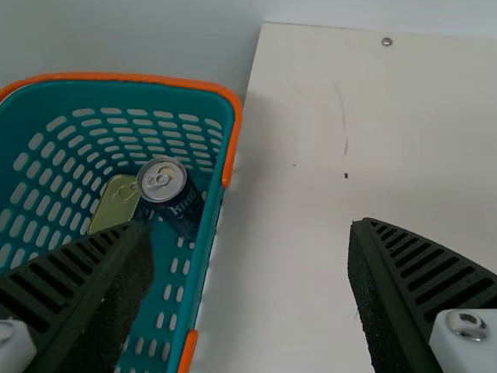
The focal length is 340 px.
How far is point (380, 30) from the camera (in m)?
0.448
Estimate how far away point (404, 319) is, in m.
0.077
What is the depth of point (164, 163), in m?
0.368
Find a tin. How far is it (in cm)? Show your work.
Location: (166, 187)
Endpoints: (158, 213), (191, 180)
Size in pixels = √((191 - 158)² + (213 - 180)²) = 47 px
True size ≈ 5.1 cm
Distance from the camera = focal length · true size / size in pixels = 340 · 5.1 / 47 = 36.9 cm
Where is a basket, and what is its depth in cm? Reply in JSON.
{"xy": [75, 130], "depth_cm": 43.7}
